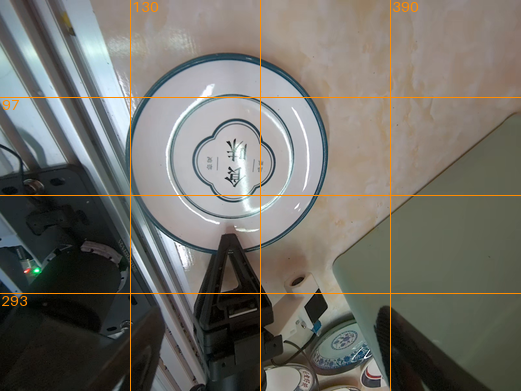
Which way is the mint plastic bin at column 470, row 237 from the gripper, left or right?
Right.
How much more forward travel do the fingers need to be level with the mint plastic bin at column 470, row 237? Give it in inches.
4.5 inches.
